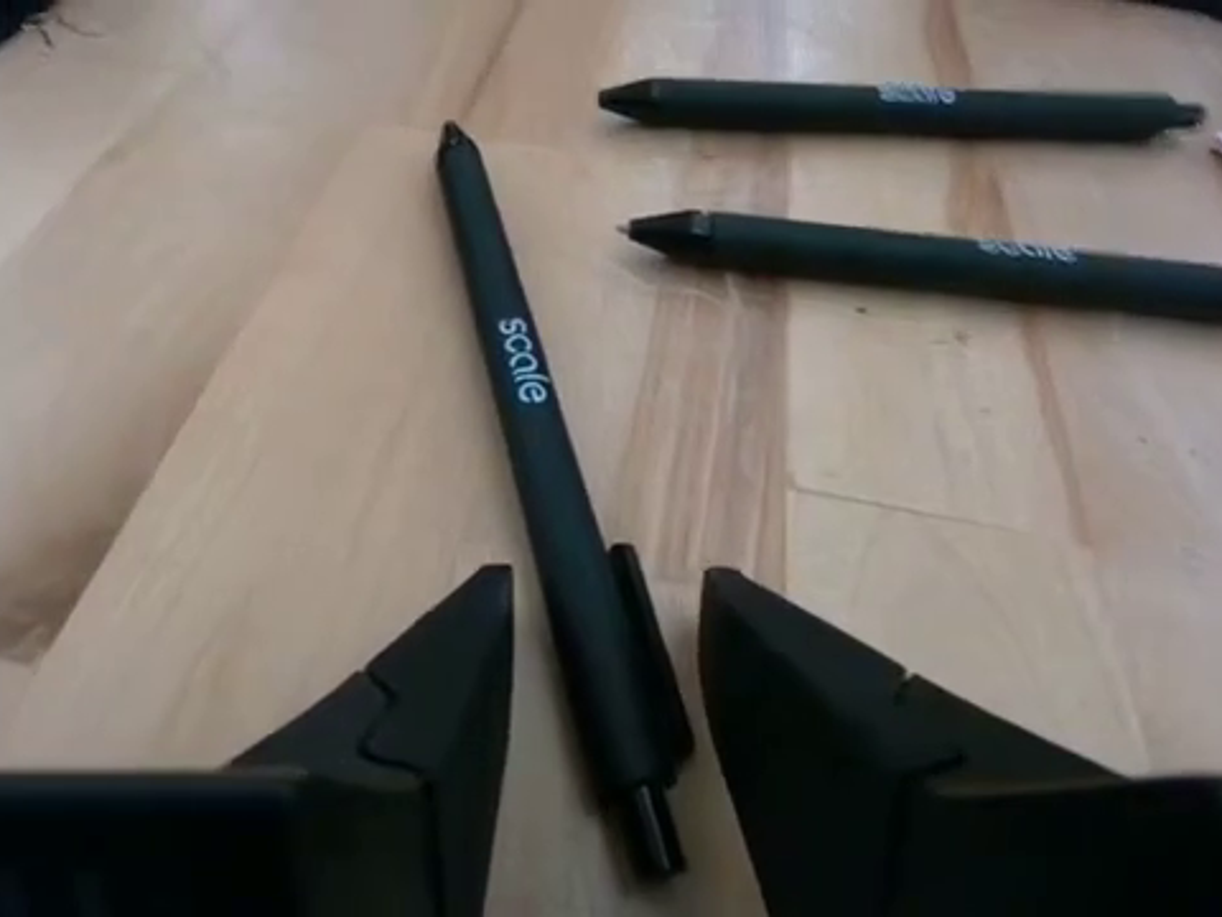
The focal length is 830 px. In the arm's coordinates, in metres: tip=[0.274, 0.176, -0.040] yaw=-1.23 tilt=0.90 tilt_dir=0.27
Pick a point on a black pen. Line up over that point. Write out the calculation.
Black pen: at (543, 444)
Spot straight below the gripper: (598, 607)
Error right in the picture ≈ -0.007 m
Error up in the picture ≈ 0.027 m
Picture right, in the arm's axes = (cos(yaw), sin(yaw)) = (cos(-1.23), sin(-1.23)) = (0.334, -0.942)
Picture up, in the arm's axes = (-sin(yaw), cos(yaw)) = (0.942, 0.334)
Move = error right * picture right + error up * picture up = -0.007 * (0.334, -0.942) + 0.027 * (0.942, 0.334) = (0.023, 0.016) m
Goal = tip + move = (0.274, 0.176) + (0.023, 0.016) = (0.297, 0.192) m
Distance to move = sqrt(0.023^2 + 0.016^2) = 0.028 m
Lined up already (within 0.02 m)? 0.028 >= 0.02, so no
